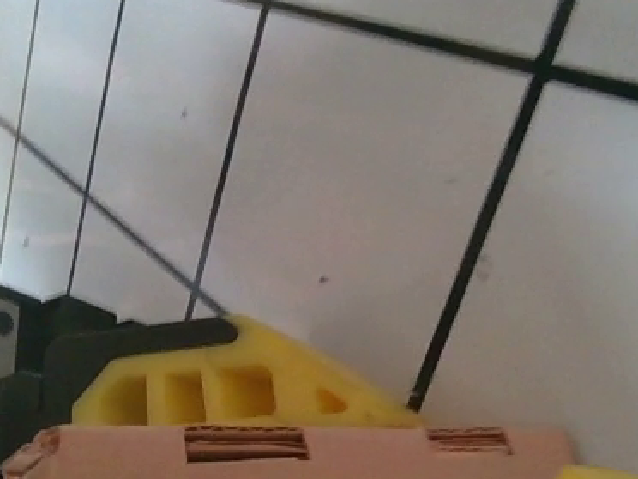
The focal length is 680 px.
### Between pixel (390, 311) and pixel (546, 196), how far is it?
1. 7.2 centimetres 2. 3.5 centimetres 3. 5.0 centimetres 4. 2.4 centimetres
3. 5.0 centimetres

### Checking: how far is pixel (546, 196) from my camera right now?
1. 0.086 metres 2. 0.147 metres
2. 0.147 metres

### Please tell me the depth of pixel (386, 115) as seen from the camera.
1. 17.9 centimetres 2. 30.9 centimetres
1. 17.9 centimetres

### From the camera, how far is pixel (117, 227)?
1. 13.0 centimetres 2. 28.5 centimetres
2. 28.5 centimetres

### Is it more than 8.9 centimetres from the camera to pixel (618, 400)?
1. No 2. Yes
2. Yes

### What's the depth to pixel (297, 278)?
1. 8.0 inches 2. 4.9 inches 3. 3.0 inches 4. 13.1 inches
1. 8.0 inches

